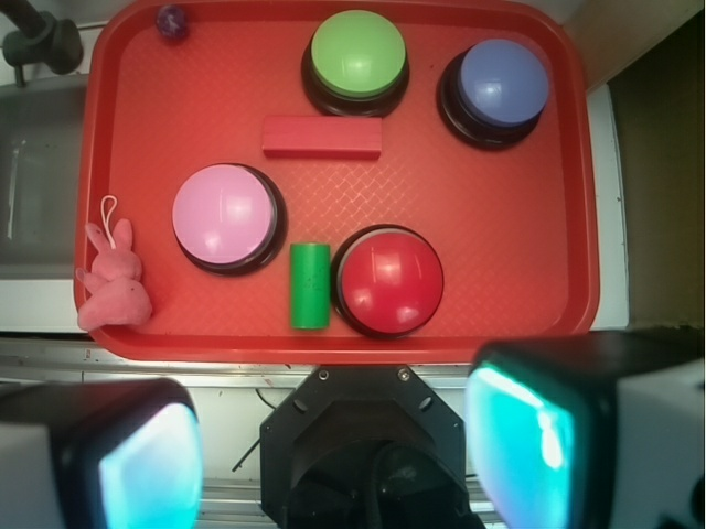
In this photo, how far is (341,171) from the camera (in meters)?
0.293

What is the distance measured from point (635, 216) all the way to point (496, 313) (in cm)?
15.4

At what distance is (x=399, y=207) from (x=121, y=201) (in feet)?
0.737

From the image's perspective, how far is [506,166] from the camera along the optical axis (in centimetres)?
29.9

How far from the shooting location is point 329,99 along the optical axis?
279mm

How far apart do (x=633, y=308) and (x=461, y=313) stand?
160 mm

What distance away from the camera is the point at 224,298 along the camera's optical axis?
0.286 meters

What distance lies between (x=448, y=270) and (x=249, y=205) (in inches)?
6.37

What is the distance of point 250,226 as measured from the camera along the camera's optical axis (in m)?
0.253

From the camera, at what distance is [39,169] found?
0.295 meters

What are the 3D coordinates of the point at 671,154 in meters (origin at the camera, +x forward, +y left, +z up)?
(0.257, -0.263, 0.090)

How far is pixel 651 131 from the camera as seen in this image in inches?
10.78

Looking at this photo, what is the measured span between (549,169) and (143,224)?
1.113ft

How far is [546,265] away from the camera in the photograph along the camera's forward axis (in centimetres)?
29.5

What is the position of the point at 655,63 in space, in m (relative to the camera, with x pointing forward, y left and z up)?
(0.257, -0.258, 0.166)

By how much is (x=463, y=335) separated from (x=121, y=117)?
33.3 centimetres

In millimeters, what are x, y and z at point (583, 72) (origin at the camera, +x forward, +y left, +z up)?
(293, -214, 171)

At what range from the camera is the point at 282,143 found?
278 mm
